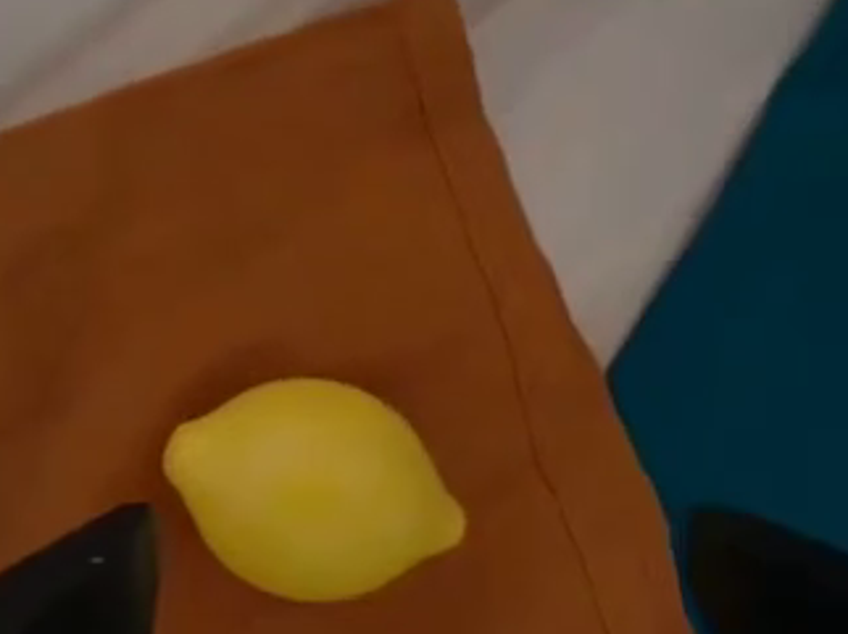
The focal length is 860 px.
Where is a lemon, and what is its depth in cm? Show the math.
Location: (312, 487)
Endpoints: (256, 388), (370, 593)
Span in pixels = √((370 − 256)² + (593 − 388)²) = 235 px
Real span ≈ 4.6 cm
Distance = focal length × real span ÷ span in pixels = 860 × 4.6 ÷ 235 = 16.8 cm
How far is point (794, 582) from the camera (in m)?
0.085
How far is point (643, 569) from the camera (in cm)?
21.1
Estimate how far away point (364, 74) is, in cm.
18.8
